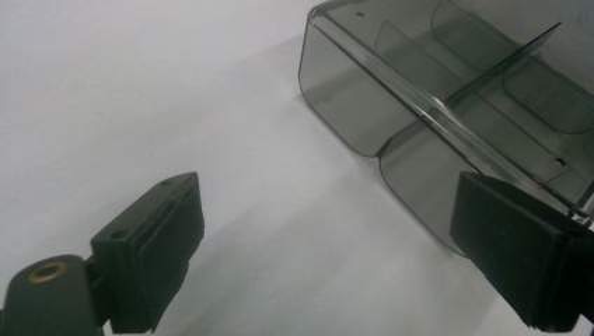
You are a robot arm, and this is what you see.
Seen from the camera, which is farther off, the point at (45, 182) or the point at (59, 69)?
The point at (59, 69).

In this image, which is closer: the point at (293, 231) or the point at (293, 100)?
The point at (293, 231).

How far from the camera would you say the point at (34, 86) is? Write numbers in words.
Fifteen centimetres.

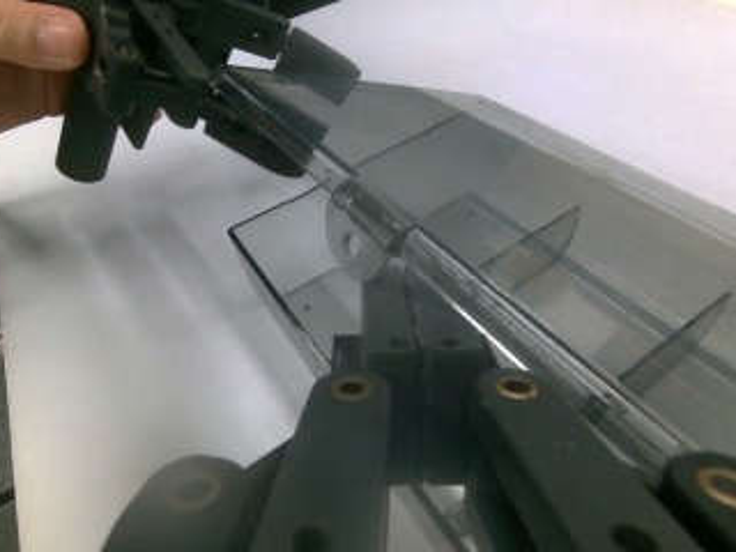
Seen from the camera, which is farther off, the point at (316, 215) or the point at (65, 104)?
The point at (65, 104).

In this image, which is closer: the point at (380, 401) or the point at (102, 341)?
The point at (380, 401).

How far from the camera would you say the point at (504, 44) is? Write numbers in words.
Thirty-six centimetres.

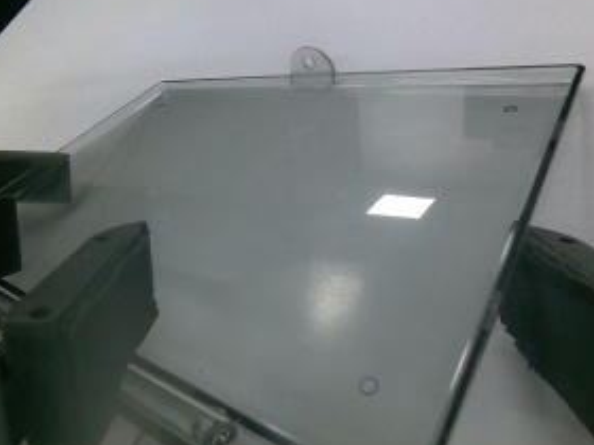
Seen from the camera, which is farther off, the point at (382, 130) or the point at (43, 9)?
The point at (43, 9).

In this image, which is closer: the point at (100, 62) or the point at (179, 369)?
The point at (179, 369).

How far from the camera would you say the point at (368, 174) is? Write numbers in words.
Fifteen centimetres.

